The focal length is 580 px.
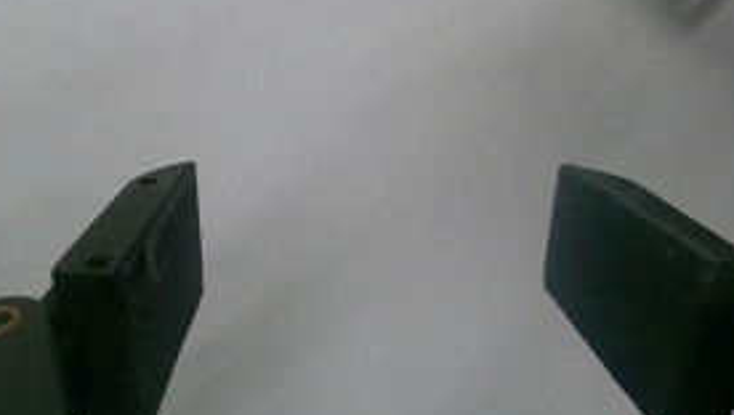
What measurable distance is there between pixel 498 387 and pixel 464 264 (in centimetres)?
3.8

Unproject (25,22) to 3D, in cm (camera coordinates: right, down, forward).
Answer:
(-10.7, -5.8, 17.1)

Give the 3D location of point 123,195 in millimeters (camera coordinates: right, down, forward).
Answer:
(-38, -2, 87)

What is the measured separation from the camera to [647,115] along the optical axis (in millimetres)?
261

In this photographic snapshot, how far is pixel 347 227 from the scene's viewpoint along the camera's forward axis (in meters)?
0.18

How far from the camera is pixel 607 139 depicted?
24.4 cm

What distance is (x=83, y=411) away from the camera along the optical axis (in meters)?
0.07

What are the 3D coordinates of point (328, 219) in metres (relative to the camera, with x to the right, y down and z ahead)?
(-0.012, 0.004, 0.178)

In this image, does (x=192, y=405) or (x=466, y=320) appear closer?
(x=192, y=405)

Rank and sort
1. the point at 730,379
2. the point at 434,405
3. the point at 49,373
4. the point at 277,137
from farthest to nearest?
the point at 277,137 → the point at 434,405 → the point at 730,379 → the point at 49,373

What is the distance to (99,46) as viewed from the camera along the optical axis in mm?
177

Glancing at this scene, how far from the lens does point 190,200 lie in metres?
0.10

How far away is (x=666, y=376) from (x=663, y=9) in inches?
11.11

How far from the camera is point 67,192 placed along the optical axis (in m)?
0.15

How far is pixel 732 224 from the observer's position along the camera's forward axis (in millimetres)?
247

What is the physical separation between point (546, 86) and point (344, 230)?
0.12 meters

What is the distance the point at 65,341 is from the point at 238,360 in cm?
8.2

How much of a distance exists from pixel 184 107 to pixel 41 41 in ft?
0.16

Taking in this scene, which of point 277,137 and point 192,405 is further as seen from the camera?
point 277,137

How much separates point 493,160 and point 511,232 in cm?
2.9

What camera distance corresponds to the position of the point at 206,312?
0.494ft

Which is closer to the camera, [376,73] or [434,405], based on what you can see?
[434,405]

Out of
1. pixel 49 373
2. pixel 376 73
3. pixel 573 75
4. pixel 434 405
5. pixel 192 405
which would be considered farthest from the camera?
pixel 573 75
